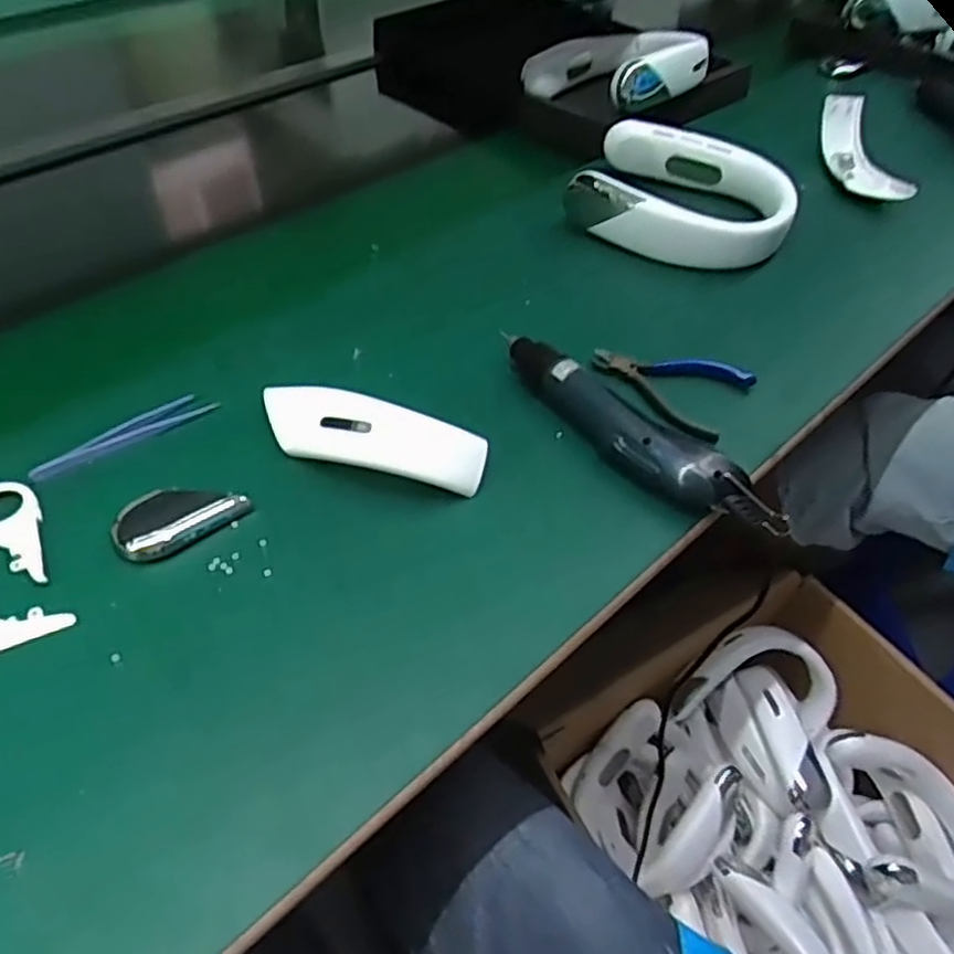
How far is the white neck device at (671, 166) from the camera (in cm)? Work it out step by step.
Edge pixels: (577, 173), (784, 241)
Physical size ≈ 21.8 cm
Size in pixels = √((784 - 577)² + (241 - 173)²) = 218 px
Focal length ≈ 730 px
Distance = focal length · physical size / size in pixels = 730 · 21.8 / 218 = 73.0 cm
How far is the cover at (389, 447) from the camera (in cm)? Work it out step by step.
Edge pixels: (265, 411), (487, 461)
Physical size ≈ 15.3 cm
Size in pixels = √((487 - 265)² + (461 - 411)²) = 228 px
Distance = focal length · physical size / size in pixels = 730 · 15.3 / 228 = 49.0 cm
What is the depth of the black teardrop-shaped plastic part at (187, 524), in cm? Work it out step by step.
Edge pixels: (121, 556), (244, 495)
Physical size ≈ 8.9 cm
Size in pixels = √((244 - 121)² + (556 - 495)²) = 137 px
Distance = focal length · physical size / size in pixels = 730 · 8.9 / 137 = 47.4 cm
